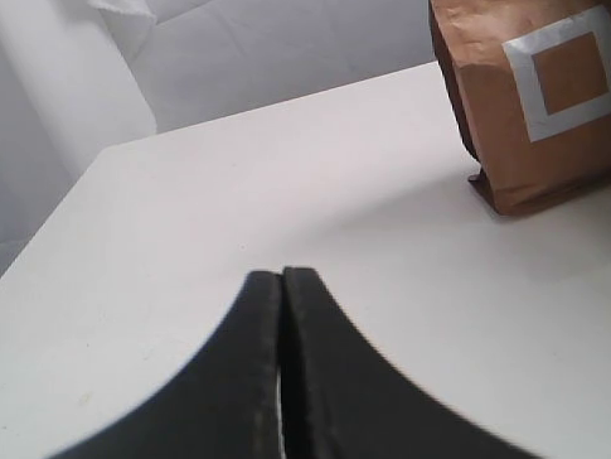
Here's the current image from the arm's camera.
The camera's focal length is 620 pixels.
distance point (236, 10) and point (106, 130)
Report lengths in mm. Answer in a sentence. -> From point (236, 10) to point (106, 130) it is 242mm.
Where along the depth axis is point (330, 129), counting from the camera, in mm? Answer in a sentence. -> The photo places point (330, 129) at a depth of 599mm.
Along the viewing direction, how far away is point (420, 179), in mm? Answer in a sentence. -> As far as I can tell, point (420, 179) is 480mm from the camera.
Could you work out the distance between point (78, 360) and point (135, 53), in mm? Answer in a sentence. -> The estimated distance from point (135, 53) to point (78, 360) is 514mm.
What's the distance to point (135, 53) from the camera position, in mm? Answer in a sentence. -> The photo places point (135, 53) at a depth of 830mm.
